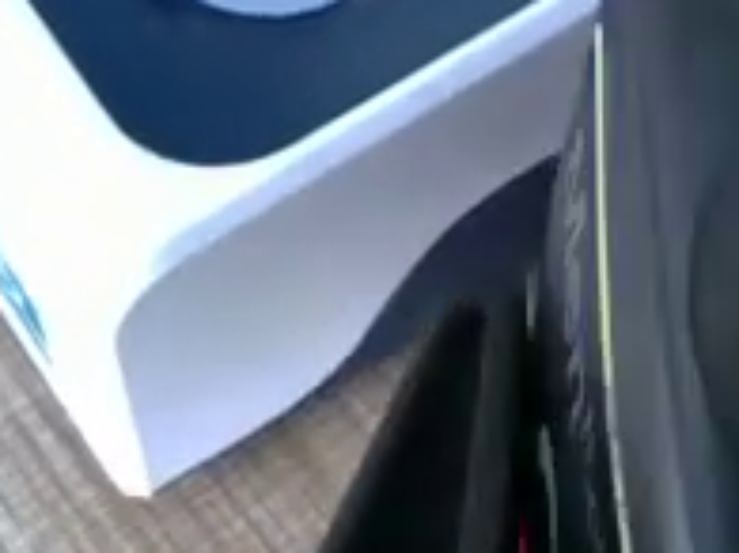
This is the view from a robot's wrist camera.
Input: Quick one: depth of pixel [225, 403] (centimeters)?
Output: Depth: 14.1 cm.
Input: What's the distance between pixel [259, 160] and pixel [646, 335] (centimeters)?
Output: 5.3 cm or so.
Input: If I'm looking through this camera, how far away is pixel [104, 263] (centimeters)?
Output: That's 12.0 cm.
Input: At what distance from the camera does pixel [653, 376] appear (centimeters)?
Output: About 7.0 cm from the camera.
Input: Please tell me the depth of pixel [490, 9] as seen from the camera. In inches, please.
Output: About 4.8 in.
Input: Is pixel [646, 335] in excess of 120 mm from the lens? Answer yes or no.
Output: no
